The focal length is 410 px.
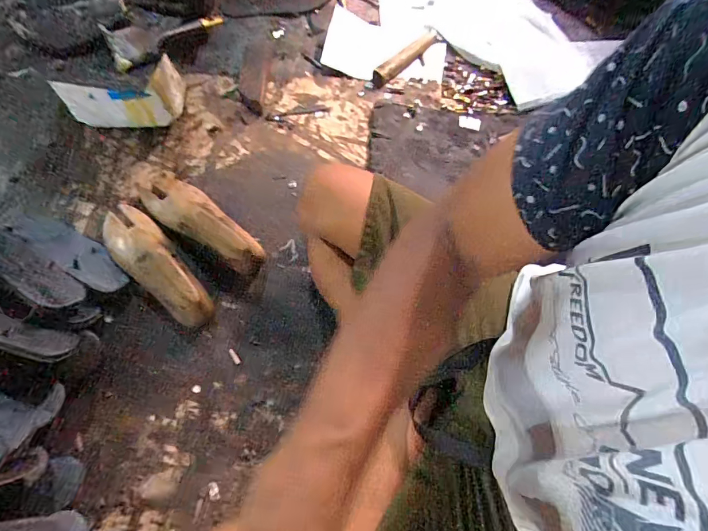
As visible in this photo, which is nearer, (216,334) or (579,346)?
(579,346)

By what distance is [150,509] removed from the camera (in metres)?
0.576

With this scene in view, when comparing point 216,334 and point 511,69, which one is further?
point 511,69

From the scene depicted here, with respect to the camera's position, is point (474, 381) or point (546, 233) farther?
point (474, 381)

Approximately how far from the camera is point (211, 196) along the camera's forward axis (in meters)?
0.716

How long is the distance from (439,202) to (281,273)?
0.921 feet

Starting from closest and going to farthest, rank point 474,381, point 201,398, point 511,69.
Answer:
point 474,381, point 201,398, point 511,69

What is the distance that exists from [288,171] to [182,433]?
45.4 centimetres

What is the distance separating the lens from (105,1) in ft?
2.200

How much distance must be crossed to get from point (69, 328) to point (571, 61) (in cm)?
100.4

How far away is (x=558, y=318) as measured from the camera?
25.8 centimetres

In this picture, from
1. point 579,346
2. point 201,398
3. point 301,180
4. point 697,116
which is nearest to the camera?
point 697,116

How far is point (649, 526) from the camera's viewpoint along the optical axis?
0.622ft

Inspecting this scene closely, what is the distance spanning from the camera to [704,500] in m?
0.169

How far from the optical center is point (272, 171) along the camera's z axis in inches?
28.70

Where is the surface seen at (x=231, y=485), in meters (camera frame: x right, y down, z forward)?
(-0.177, 0.318, 0.590)

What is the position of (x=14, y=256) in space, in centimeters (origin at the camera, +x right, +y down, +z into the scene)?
(-50.0, -1.3, 60.3)

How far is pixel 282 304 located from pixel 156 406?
236 mm

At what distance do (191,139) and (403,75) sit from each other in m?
0.417

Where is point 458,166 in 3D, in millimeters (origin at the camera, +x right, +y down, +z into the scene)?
(183, -174, 719)

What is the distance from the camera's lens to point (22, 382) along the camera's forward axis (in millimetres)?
552

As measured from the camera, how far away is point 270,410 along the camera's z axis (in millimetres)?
619

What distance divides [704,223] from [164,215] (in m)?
0.682
